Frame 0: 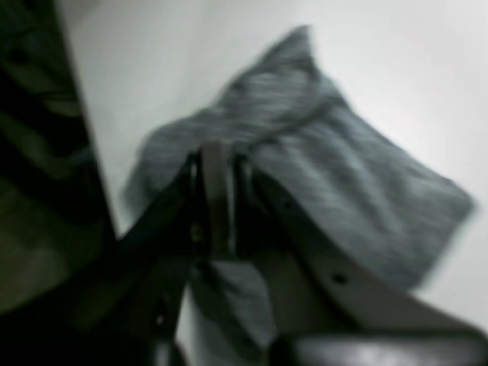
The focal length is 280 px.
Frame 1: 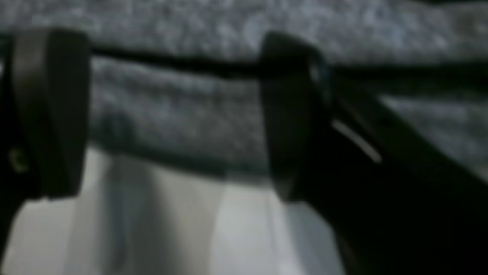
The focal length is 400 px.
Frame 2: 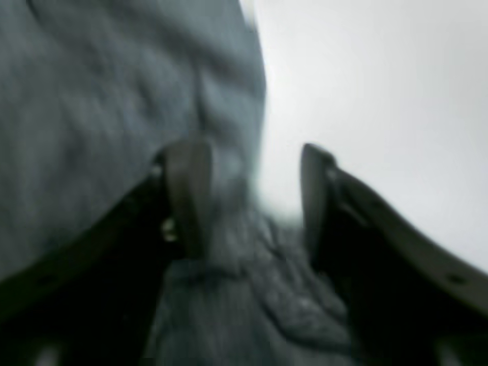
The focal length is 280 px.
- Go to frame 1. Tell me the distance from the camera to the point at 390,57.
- The point at 390,57 has a depth from the camera of 11.1 cm.
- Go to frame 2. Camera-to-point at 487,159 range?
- From where the picture was taken, the point at 487,159 is about 15.9 cm away.
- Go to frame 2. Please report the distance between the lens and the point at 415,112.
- In camera coordinates, the point at 415,112 has a depth of 16.6 cm.
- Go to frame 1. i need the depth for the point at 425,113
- The point at 425,113 lies at roughly 11.7 cm from the camera.
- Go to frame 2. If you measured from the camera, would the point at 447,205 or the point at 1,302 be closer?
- Between the point at 1,302 and the point at 447,205, the nearer to the camera turns out to be the point at 1,302.
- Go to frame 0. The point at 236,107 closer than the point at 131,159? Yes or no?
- yes
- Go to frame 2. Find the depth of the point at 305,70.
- The depth of the point at 305,70 is 17.1 cm.
